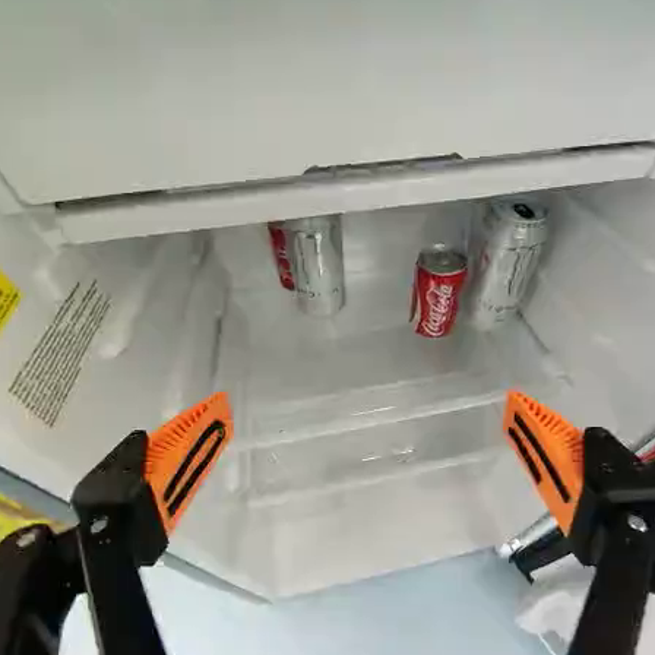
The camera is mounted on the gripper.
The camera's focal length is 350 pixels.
In order to be centred horizontally, the short red can at (439,298) would have to be shifted to the left.
As the camera sees it, getting the taller silver can at (508,269) to the short red can at (439,298) takes a move of 0.068 meters to the left, 0.029 meters down and 0.019 meters forward.
